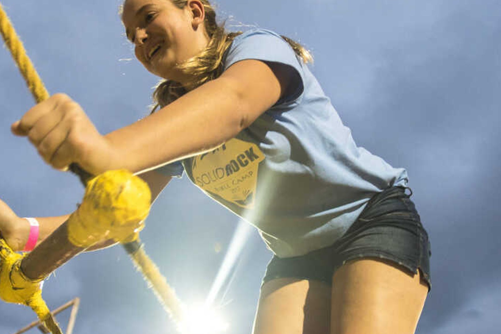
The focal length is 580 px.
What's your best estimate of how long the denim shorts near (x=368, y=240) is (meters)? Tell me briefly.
Roughly 0.306 metres at its longest.
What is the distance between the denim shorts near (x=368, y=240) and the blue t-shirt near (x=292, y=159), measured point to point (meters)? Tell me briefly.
Approximately 0.201 metres.
